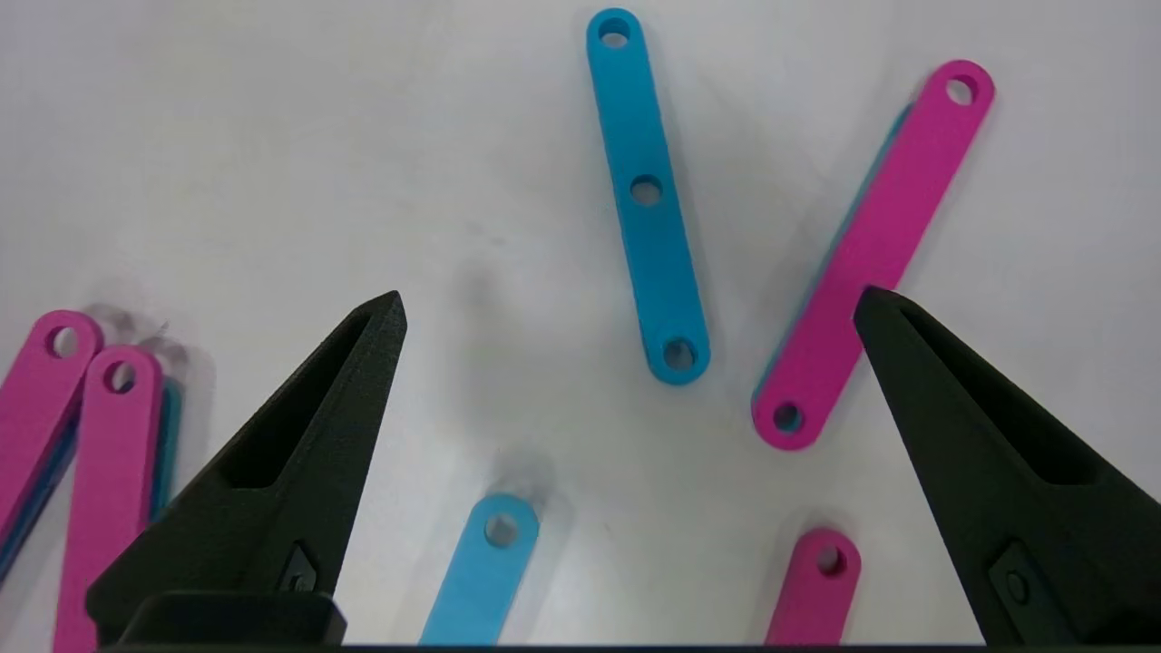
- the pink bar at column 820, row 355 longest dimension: 13 cm
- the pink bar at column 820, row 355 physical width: 2 cm
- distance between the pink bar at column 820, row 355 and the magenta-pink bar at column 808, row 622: 8 cm
